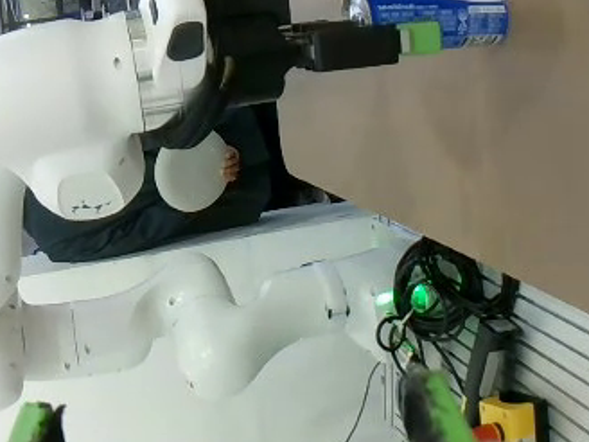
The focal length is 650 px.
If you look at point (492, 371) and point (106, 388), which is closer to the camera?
point (492, 371)

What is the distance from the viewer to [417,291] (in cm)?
91.6

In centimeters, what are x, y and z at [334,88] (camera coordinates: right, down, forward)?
(5.6, -17.8, 86.6)

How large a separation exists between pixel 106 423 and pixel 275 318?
1132 millimetres

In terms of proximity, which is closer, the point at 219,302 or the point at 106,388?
the point at 219,302

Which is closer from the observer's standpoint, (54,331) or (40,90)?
(40,90)

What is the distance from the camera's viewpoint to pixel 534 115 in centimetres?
50.0

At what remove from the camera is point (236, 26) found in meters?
0.430

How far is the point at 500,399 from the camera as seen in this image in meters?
0.801

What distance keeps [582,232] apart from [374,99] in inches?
13.82

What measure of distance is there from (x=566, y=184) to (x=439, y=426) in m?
0.414

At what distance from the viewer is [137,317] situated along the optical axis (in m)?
0.877

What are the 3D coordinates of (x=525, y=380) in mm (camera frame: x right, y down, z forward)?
(298, 202, 783)

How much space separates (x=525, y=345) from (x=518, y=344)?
14 mm

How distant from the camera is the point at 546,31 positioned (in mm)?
464

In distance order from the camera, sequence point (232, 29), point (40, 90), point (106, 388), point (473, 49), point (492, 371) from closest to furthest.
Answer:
point (40, 90) → point (232, 29) → point (473, 49) → point (492, 371) → point (106, 388)

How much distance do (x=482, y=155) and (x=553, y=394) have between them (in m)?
0.337

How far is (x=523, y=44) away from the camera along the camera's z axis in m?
0.493

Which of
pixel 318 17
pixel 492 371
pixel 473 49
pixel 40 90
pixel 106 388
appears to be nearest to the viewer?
pixel 40 90

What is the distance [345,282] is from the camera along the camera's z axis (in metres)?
0.963

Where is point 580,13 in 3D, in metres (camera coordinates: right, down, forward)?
(0.209, -0.148, 0.423)

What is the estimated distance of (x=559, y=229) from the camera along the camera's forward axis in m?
0.497

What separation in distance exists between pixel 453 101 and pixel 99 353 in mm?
570
